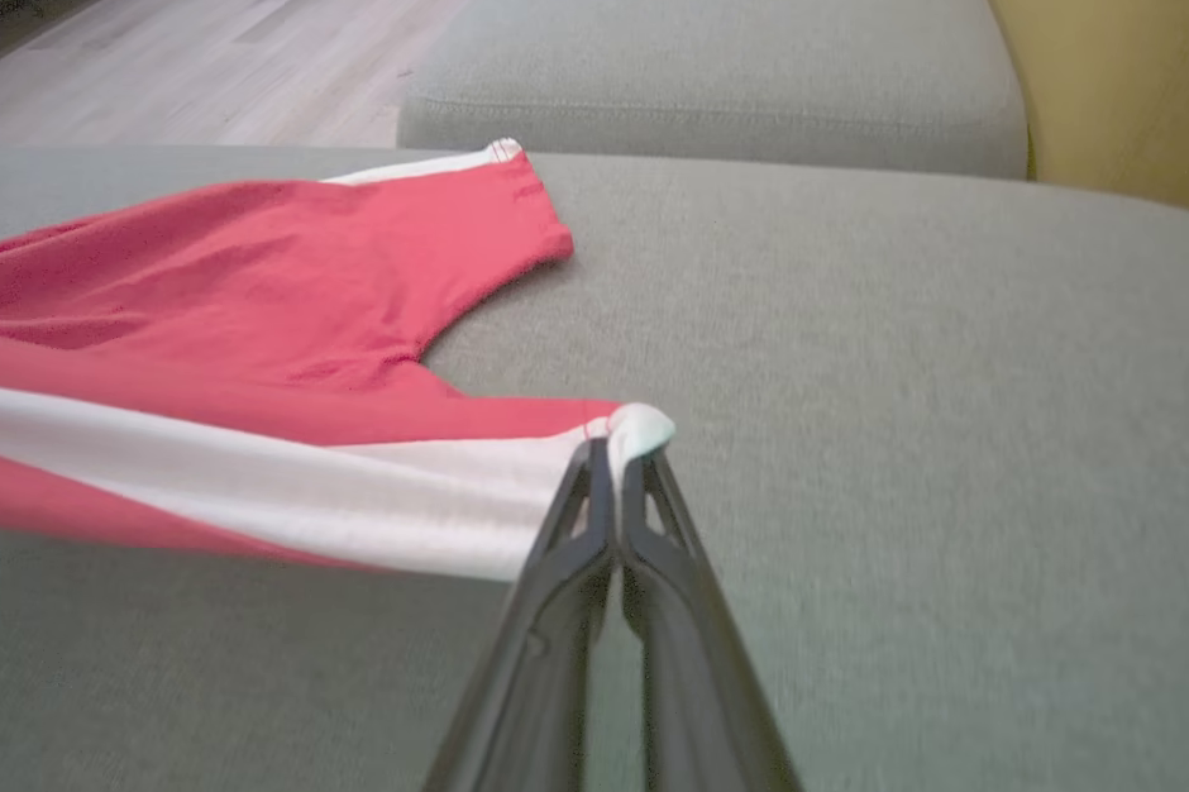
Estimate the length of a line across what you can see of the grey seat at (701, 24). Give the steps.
Actual size ≈ 50.3 cm
Edges: (462, 13), (1002, 40)
Size in the image = sqrt((1002 - 462)^2 + (40 - 13)^2) = 541 px
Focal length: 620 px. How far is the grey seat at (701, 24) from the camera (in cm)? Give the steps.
Depth = focal length * actual size / size in the image = 620 * 50.3 / 541 = 57.6 cm
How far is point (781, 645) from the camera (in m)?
0.197
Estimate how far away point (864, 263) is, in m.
0.309
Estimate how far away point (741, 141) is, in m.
0.500
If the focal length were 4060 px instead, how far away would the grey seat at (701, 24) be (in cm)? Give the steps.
Depth = focal length * actual size / size in the image = 4060 * 50.3 / 541 = 377.5 cm
